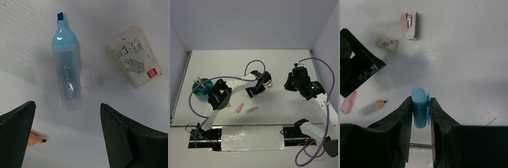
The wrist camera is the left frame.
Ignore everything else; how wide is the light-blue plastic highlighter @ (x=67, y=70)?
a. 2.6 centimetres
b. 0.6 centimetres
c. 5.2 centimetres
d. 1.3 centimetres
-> a
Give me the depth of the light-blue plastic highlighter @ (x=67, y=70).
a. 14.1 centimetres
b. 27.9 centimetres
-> a
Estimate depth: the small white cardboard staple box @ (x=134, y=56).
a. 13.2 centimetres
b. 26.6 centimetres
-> a
